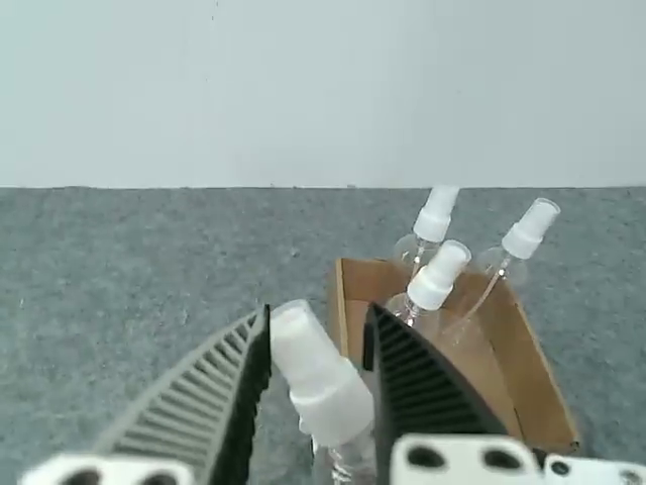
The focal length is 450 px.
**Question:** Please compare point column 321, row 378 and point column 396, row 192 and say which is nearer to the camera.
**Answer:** point column 321, row 378

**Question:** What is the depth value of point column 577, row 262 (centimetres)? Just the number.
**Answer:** 53.4

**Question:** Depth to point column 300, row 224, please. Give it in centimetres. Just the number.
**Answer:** 50.3

